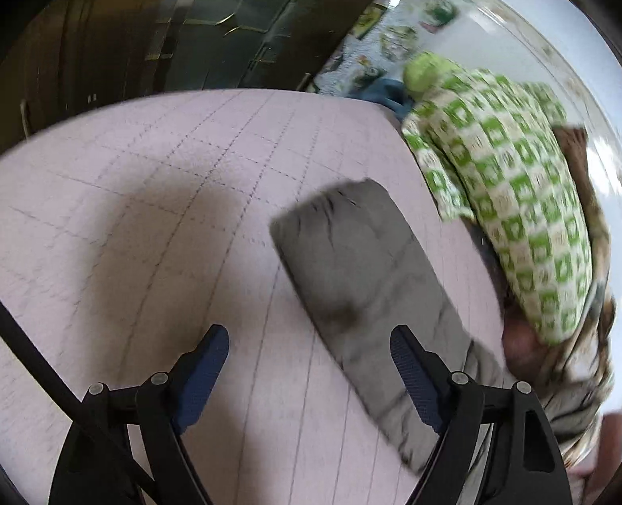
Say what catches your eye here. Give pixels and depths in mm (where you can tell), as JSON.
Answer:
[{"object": "dark wooden cabinet", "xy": [112, 43]}, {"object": "green-and-white checked pillow", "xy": [511, 195], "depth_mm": 260}]

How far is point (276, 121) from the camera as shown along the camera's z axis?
0.230m

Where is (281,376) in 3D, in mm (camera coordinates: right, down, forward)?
(-17, 72, 130)

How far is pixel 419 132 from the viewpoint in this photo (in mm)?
340

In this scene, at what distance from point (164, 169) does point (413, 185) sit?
1.000ft

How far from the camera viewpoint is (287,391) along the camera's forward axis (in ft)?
0.417

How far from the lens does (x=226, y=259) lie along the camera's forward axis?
14.2 cm

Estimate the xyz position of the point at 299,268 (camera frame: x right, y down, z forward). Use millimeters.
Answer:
(-7, 10, 149)

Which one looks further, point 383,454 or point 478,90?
point 478,90

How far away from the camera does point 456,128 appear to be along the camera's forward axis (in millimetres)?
283

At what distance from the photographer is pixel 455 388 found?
0.060 metres

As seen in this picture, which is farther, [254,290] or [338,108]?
[338,108]

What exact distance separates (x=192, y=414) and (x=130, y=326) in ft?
0.218

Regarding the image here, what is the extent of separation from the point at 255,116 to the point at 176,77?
0.427 m

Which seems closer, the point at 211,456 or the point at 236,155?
the point at 211,456

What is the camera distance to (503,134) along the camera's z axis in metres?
0.247

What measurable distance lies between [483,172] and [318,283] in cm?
31.2

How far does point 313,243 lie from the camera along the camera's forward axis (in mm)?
153
